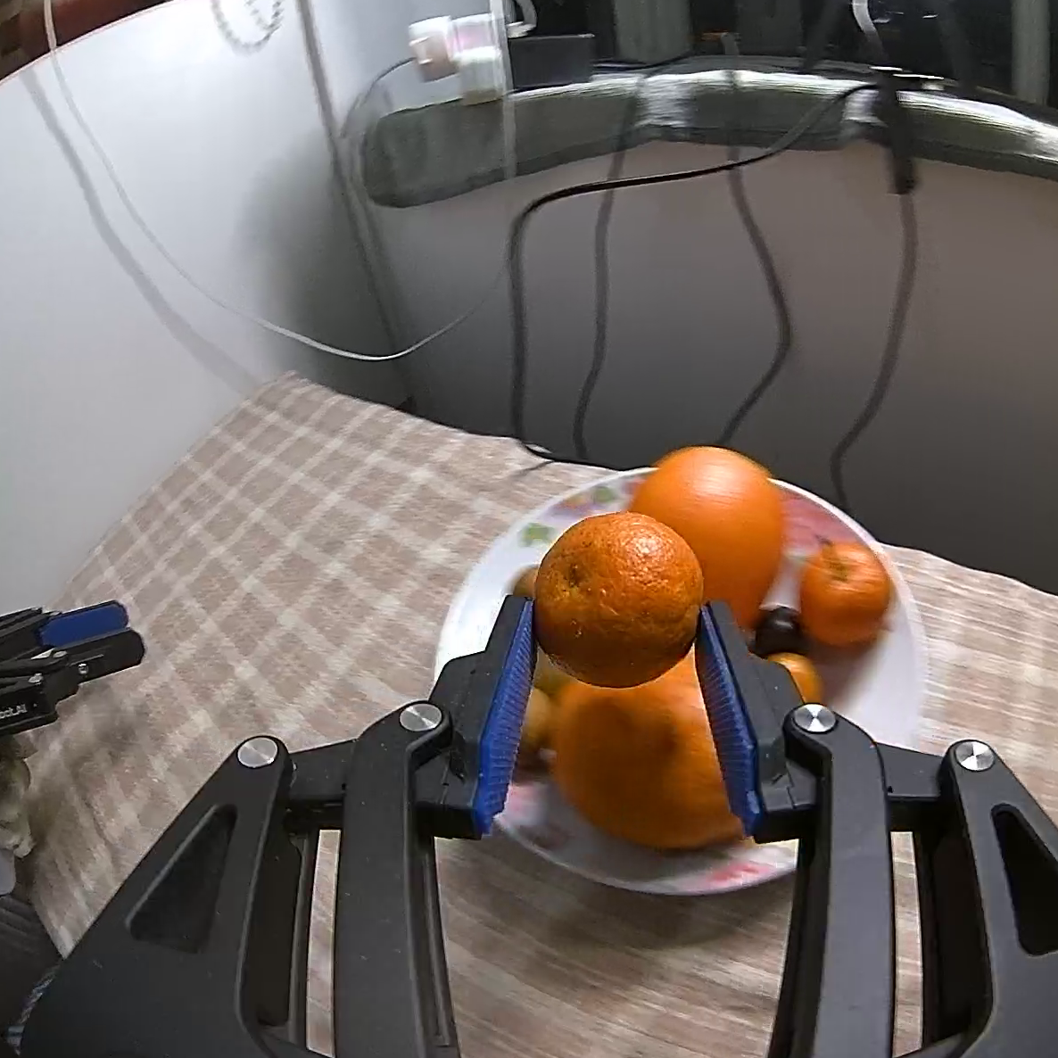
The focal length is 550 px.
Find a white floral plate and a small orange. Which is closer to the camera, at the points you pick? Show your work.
White floral plate: at (875, 686), depth ≈ 16.9 cm
Small orange: at (617, 582), depth ≈ 10.6 cm
Depths: 10.6 < 16.9
Closer to the camera: small orange
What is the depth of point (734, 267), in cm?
32.9
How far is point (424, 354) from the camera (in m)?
0.548
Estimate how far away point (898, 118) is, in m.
0.201
